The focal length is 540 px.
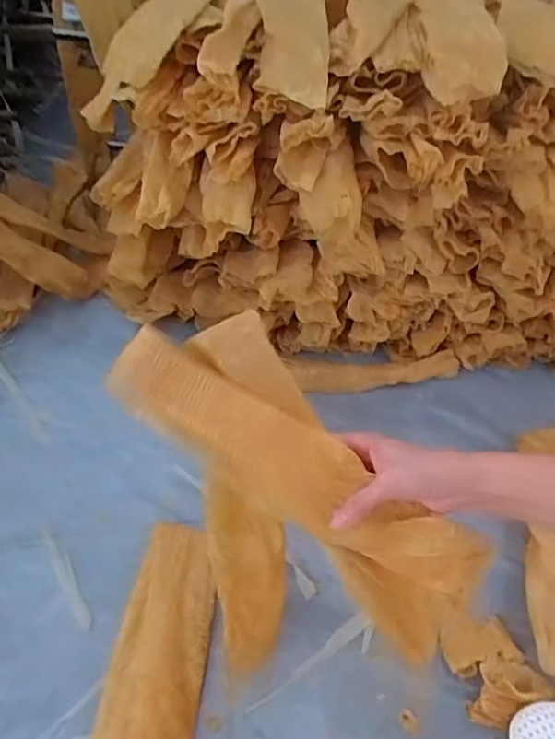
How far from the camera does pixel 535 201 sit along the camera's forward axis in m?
0.59

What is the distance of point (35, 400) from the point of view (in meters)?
0.77

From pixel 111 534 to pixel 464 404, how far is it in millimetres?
507

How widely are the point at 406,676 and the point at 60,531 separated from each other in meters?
0.43

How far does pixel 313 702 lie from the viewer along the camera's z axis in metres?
0.55

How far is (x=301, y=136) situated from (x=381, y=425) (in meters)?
0.38

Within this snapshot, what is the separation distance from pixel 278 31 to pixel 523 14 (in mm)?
263

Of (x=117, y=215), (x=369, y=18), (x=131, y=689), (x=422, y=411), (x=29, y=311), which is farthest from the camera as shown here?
(x=29, y=311)

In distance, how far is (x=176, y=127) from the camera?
25.77 inches

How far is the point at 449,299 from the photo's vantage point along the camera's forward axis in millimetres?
734

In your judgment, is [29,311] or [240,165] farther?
[29,311]

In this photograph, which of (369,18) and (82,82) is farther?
(82,82)

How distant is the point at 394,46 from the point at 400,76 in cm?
3.5

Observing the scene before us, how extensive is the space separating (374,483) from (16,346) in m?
0.62

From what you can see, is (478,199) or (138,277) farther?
(138,277)

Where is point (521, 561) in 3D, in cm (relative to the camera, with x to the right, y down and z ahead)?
(28.9, 22.8, 64.3)

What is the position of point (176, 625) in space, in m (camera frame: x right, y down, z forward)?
(-0.105, 0.266, 0.564)

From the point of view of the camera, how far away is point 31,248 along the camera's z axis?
0.81 m

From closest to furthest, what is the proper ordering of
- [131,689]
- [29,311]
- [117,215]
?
[131,689] → [117,215] → [29,311]

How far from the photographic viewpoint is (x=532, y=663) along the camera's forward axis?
22.37 inches

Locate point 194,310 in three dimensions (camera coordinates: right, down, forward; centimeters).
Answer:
(-12.4, -8.8, 80.4)

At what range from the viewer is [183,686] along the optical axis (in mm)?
530

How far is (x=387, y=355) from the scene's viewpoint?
83.1 centimetres
